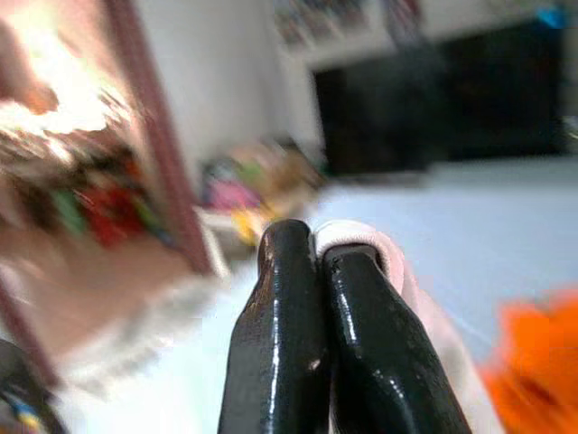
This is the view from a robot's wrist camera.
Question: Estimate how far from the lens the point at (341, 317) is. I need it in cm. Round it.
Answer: 6cm

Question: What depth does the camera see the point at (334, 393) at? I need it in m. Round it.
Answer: 0.06m

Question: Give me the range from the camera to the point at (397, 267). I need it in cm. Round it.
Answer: 9cm

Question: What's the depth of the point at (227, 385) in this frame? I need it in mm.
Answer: 58mm

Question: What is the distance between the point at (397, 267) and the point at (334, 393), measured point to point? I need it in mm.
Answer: 37mm

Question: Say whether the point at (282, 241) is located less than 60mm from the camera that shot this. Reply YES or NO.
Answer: NO

